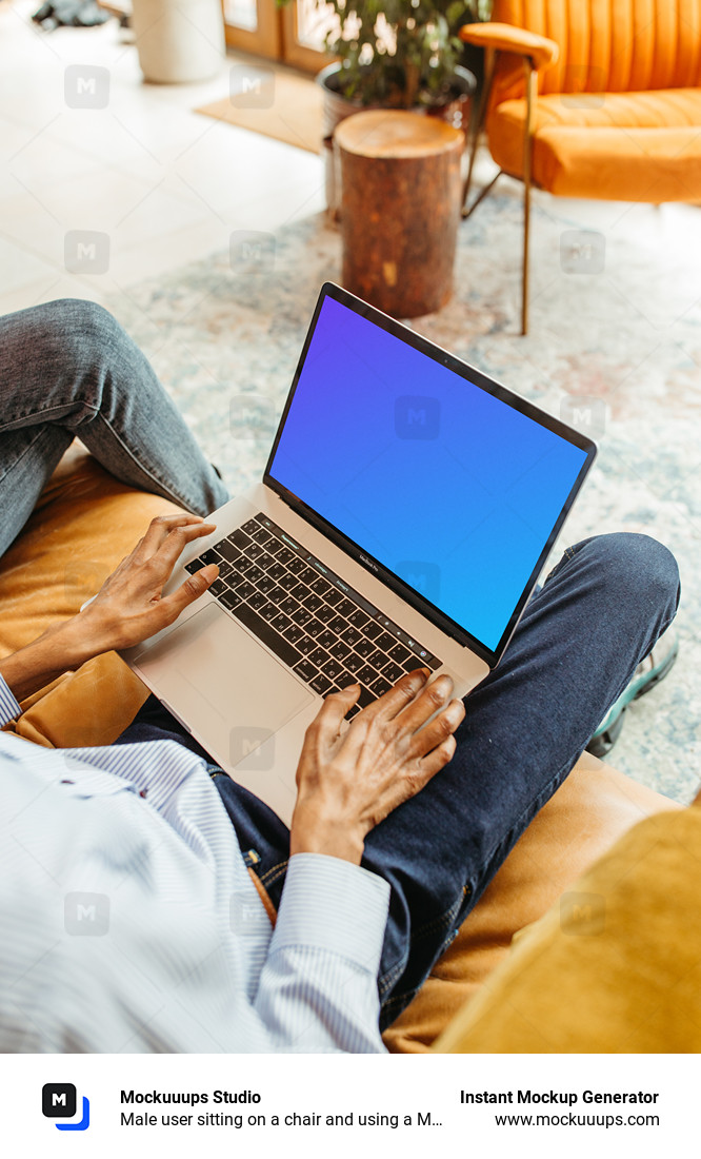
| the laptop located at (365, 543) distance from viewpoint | 110.9cm |
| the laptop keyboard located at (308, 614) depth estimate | 110.0cm |
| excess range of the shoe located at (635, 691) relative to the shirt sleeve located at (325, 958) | 53.7cm |
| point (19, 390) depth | 117.9cm |
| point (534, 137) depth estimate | 195.7cm |
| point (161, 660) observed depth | 109.1cm |
